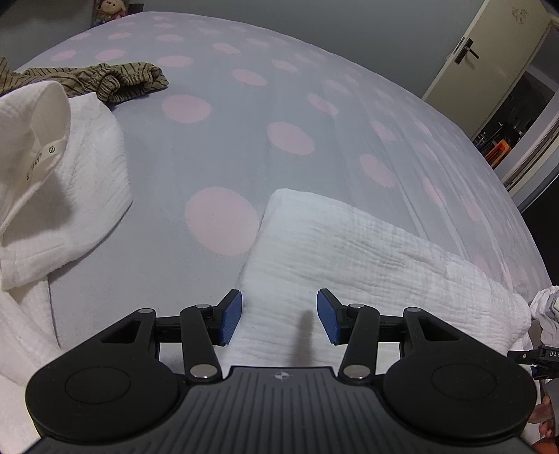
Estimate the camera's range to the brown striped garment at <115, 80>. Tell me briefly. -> 22.0 cm, roughly.
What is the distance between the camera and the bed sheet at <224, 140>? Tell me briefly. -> Roughly 26.9 cm from the viewpoint.
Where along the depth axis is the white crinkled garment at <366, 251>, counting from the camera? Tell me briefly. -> Close to 22.3 cm.
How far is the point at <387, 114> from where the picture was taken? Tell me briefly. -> 54.8 cm from the camera.
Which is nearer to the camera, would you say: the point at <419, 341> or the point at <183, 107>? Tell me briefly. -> Closer: the point at <419, 341>
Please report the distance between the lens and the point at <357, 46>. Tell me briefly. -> Looks like 132.3 cm.
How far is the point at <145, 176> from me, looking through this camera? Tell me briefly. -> Around 20.5 cm.
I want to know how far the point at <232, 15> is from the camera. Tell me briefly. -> It's about 120.5 cm away.
